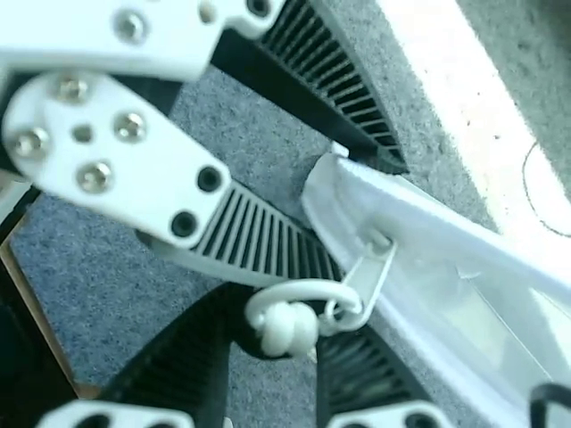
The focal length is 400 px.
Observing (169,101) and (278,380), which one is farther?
(278,380)

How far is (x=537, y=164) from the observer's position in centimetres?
33.3

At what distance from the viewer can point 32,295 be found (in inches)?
9.19

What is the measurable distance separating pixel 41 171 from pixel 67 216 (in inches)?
8.18

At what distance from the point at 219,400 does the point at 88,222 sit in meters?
0.198

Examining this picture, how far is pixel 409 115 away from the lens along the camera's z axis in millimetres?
311

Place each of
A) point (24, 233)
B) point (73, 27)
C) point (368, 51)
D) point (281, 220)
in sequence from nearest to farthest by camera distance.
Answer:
point (73, 27), point (281, 220), point (24, 233), point (368, 51)

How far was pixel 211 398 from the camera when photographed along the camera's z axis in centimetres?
8.3

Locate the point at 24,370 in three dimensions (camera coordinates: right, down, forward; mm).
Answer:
(-149, 86, 220)

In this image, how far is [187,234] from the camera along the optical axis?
83 millimetres

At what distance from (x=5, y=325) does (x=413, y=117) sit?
0.299 meters

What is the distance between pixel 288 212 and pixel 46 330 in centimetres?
16.1

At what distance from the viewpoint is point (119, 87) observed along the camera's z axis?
0.068m

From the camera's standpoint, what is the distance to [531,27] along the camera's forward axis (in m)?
0.352

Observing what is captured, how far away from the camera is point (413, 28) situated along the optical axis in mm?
323

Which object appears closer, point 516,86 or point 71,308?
point 71,308

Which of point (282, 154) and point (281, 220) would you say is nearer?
point (281, 220)

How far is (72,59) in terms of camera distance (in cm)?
6.1

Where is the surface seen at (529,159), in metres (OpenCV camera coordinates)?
(0.192, -0.045, 0.332)

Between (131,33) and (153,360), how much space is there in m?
0.064

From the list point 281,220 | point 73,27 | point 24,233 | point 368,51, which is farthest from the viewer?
point 368,51

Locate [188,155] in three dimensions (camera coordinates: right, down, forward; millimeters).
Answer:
(-21, -12, 79)

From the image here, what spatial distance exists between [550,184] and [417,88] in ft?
0.455
